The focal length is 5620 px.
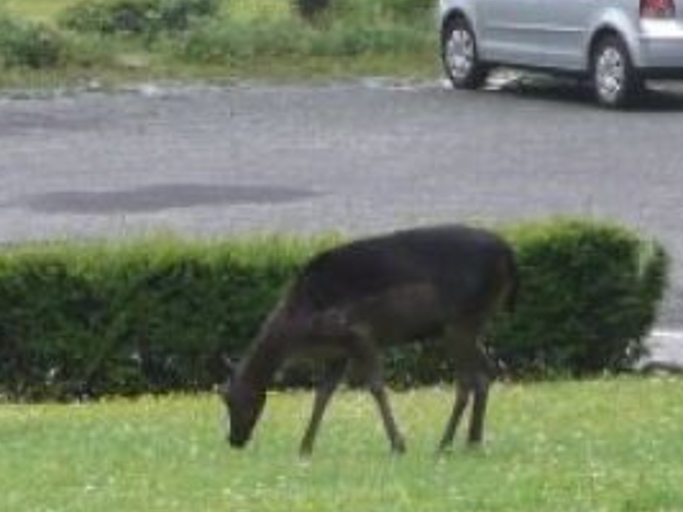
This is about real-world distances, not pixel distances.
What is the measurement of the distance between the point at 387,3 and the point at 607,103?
1332cm

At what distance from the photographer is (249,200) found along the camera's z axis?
4282cm

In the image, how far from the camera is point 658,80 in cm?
5561

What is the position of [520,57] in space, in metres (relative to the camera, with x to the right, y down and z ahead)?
(1.84, -2.04, 57.75)

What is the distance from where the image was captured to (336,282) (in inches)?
951

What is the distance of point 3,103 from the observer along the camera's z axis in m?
57.3

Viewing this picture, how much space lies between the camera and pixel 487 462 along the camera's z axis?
23.2 metres

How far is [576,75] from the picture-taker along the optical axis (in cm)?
5686

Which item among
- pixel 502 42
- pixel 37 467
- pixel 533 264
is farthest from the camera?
pixel 502 42

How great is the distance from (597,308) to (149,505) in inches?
393

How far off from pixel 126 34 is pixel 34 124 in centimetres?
1156

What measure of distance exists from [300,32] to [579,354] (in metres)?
33.1

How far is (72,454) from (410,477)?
2.25 meters

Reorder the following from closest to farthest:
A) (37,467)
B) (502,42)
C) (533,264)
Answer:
(37,467), (533,264), (502,42)

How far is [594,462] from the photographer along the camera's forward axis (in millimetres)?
22447

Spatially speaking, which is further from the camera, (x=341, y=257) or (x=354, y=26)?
(x=354, y=26)

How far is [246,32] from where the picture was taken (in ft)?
208

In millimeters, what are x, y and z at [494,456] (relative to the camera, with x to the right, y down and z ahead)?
(645, 843, 23579)

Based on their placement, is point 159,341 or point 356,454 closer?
point 356,454

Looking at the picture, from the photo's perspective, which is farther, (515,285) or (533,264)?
(533,264)

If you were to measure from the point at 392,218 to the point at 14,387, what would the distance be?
10605 millimetres

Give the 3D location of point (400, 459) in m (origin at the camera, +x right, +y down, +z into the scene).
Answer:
(0.25, 0.86, 23.80)

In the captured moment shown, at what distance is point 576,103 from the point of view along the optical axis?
56.8 metres
